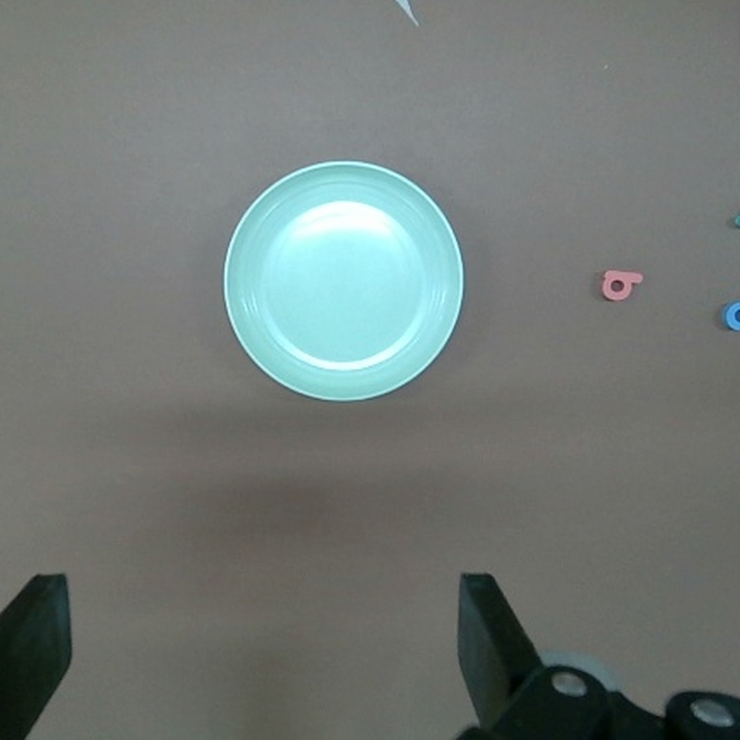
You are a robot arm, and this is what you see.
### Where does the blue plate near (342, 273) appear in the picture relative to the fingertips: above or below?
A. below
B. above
B

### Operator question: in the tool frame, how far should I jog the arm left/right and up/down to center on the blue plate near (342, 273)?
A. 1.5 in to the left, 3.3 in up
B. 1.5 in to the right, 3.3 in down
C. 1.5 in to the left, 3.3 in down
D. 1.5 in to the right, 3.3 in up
D

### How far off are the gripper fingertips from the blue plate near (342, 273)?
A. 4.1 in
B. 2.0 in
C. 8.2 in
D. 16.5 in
D

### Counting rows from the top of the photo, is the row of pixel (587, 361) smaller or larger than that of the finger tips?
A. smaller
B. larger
A

